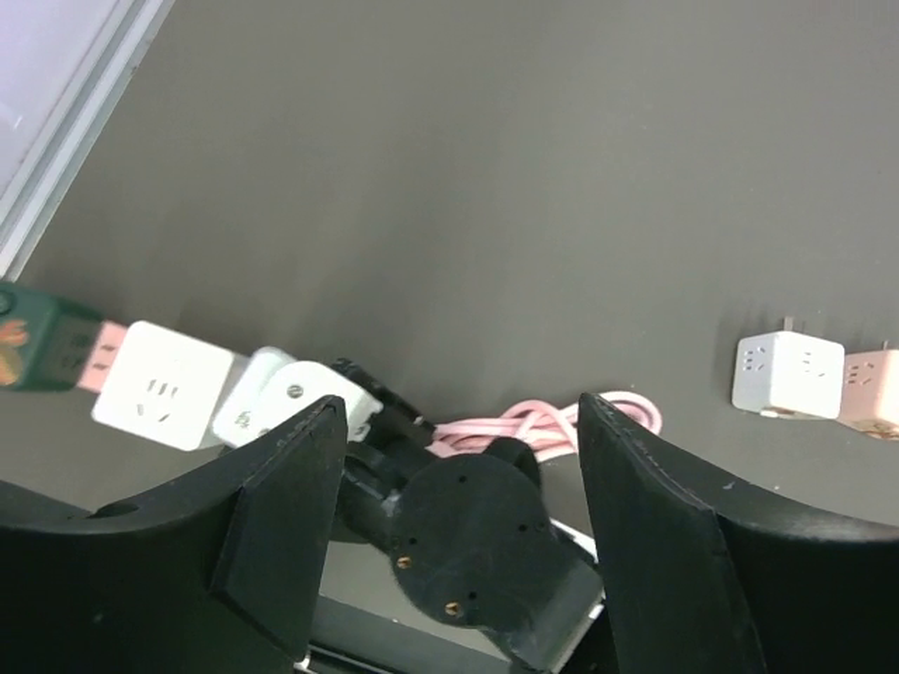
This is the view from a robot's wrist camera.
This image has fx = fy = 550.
Suppose the pink plug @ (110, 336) gets bumped leftward in the photo. Does that move it toward the centre?
A. no B. yes
A
Which direction, left or right from the camera's perspective, does the white cube socket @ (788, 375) travel if someone pushes it directly toward the pink plug?
A. right B. left
B
Would a small leftward step of the gripper, as seen by the wrist camera, shrink its side-to-side gap to the white cube socket?
A. no B. yes
A
